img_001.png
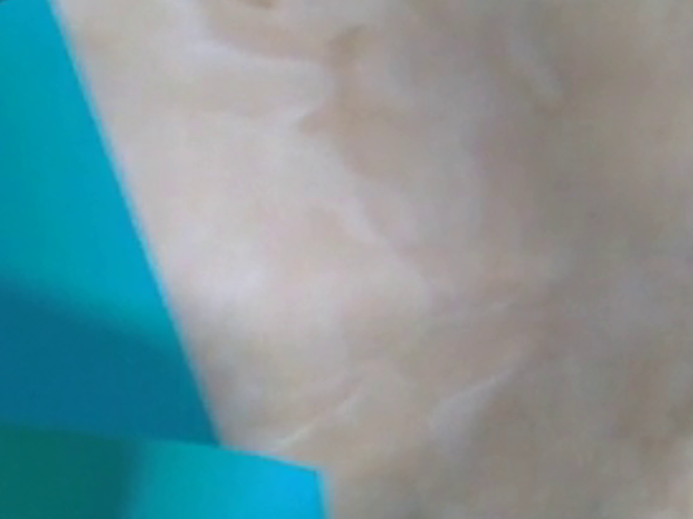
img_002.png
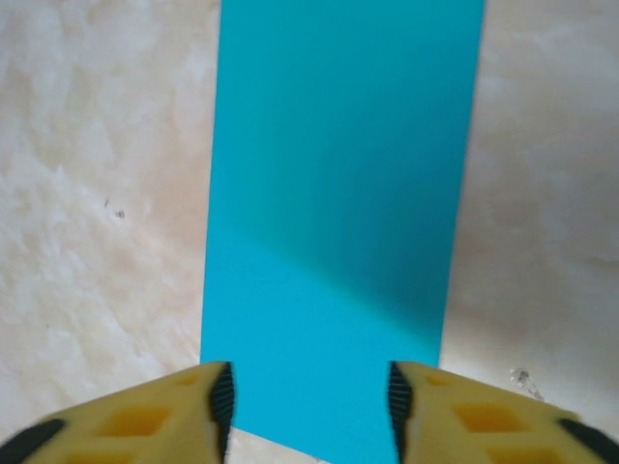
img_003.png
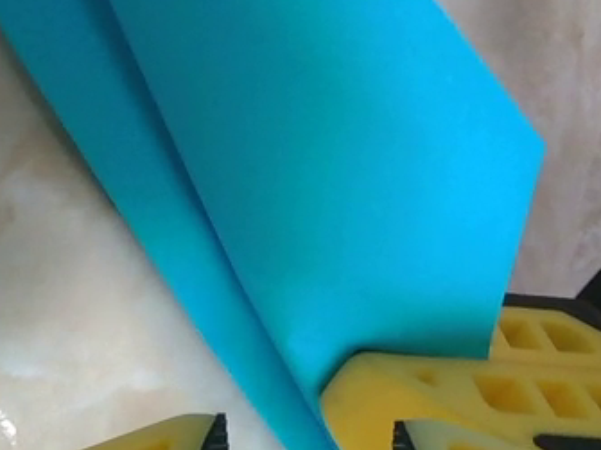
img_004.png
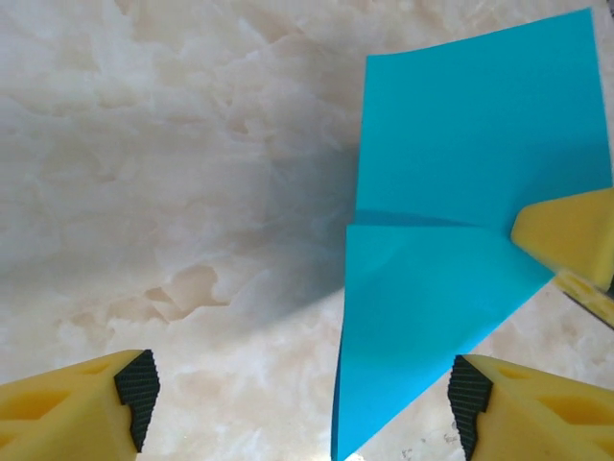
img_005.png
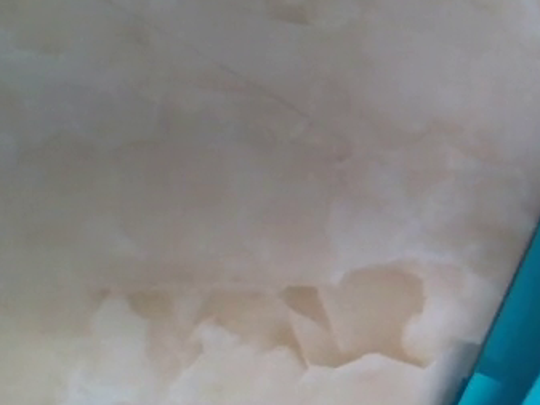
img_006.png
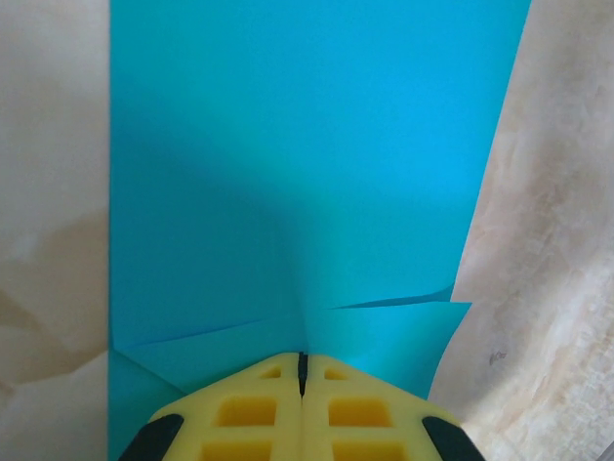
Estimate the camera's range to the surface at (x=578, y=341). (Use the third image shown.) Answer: About 155 mm
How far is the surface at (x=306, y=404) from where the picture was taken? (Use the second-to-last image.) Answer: About 157 mm
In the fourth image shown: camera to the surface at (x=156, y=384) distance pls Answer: About 98 mm
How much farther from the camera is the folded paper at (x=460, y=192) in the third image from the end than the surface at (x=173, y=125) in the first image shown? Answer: 33 mm
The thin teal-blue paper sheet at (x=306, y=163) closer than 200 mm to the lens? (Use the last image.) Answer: Yes
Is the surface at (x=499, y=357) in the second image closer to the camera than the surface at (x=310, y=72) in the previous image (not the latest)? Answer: Yes
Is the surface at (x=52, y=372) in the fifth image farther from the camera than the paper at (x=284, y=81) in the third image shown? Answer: Yes
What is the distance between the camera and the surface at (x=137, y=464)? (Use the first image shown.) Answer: About 125 mm
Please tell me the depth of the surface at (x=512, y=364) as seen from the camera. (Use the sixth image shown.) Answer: About 179 mm
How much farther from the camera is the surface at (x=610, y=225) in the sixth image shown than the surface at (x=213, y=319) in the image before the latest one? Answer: 55 mm
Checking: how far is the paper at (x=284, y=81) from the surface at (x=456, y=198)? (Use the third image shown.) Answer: About 35 mm
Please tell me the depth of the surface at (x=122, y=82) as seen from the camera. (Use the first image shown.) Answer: About 122 mm
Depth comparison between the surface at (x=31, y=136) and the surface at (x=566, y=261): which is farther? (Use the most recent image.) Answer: The surface at (x=566, y=261)
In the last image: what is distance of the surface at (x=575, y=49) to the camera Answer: About 131 mm
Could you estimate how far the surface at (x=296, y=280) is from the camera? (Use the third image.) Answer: About 125 mm
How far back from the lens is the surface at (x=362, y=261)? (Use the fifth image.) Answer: About 161 mm
